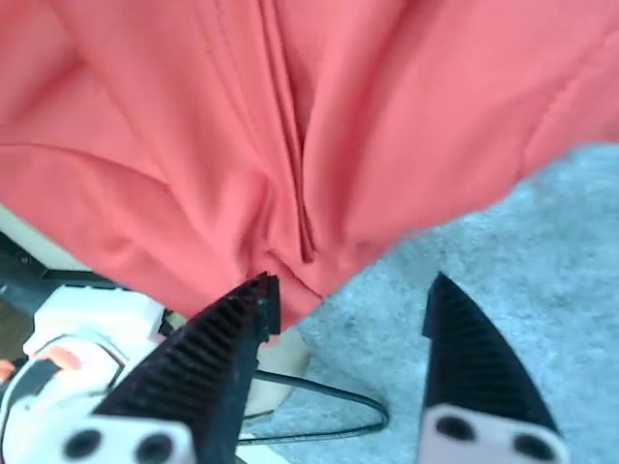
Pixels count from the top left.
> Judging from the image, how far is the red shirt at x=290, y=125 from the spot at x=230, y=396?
6.8 cm
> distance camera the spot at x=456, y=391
8.3 cm
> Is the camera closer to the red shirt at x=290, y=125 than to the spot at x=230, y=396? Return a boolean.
False
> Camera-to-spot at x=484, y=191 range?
11.6 cm
